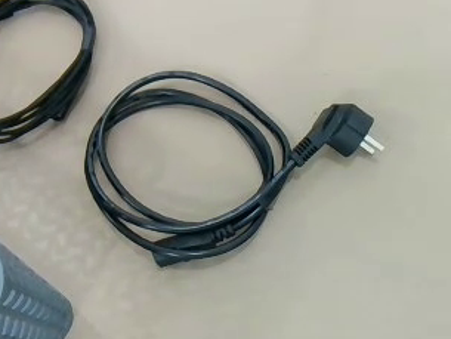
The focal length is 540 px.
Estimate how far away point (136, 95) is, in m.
0.43
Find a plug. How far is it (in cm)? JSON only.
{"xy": [342, 126], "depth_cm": 38.9}
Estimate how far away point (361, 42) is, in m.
0.44
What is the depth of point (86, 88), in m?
0.44
